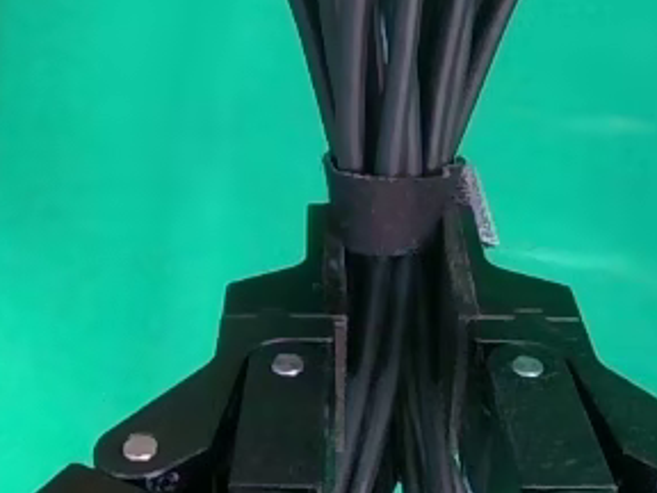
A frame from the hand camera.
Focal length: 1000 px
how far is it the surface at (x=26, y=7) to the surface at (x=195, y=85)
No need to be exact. Close to 0.08 m.
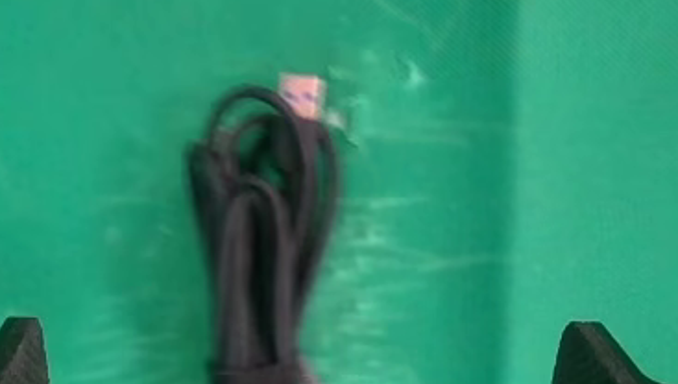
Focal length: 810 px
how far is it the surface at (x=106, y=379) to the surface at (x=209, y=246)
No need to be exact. Close to 0.07 m.
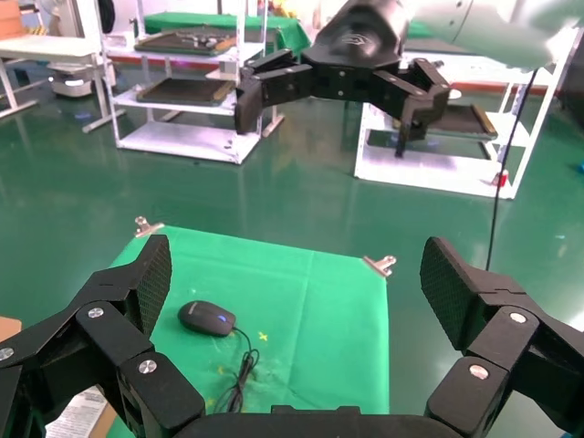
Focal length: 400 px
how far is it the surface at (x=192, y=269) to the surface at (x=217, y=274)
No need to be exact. Close to 0.05 m.
